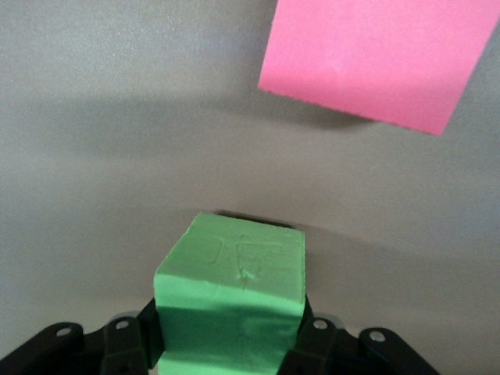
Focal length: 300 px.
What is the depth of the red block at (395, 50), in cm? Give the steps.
Actual size: about 5.9 cm
Edges: (272, 21), (474, 69)
Apparent size = sqrt((474 - 272)^2 + (69 - 21)^2) = 208 px
Distance = focal length * actual size / apparent size = 300 * 5.9 / 208 = 8.5 cm
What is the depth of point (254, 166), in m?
0.167
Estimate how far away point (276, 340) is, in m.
0.119
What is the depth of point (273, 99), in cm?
15.4
